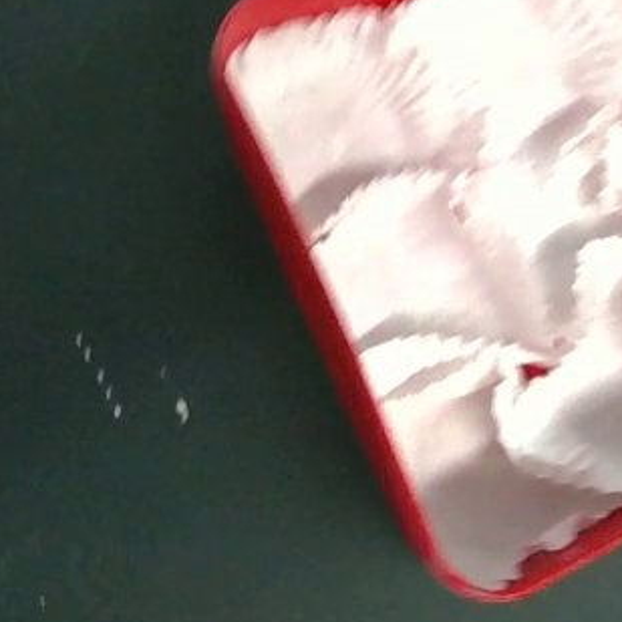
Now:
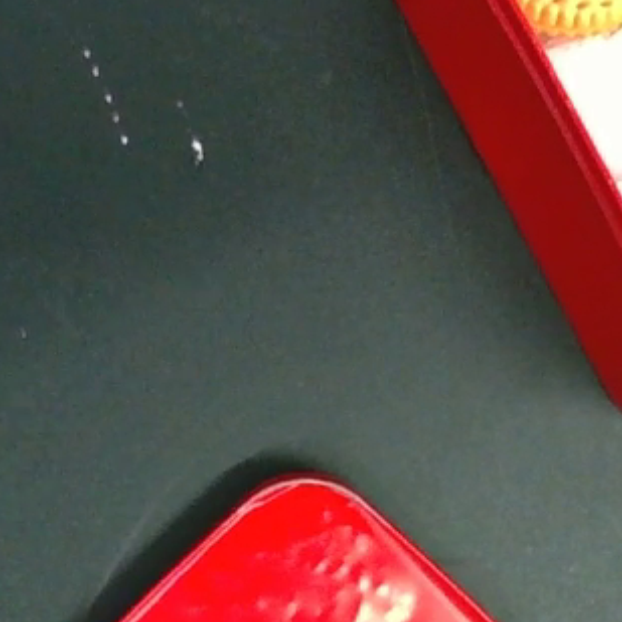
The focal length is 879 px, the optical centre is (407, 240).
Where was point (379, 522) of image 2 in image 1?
out of view
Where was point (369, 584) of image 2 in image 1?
out of view
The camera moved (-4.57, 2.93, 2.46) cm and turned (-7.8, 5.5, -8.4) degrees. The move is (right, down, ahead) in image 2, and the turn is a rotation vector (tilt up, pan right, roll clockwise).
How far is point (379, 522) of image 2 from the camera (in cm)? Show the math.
Same point in image 1: out of view, so can't triangulate
Depth by eye ≈ 24.3 cm
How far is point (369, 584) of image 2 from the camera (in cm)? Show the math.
Same point in image 1: out of view, so can't triangulate
Depth by eye ≈ 24.3 cm
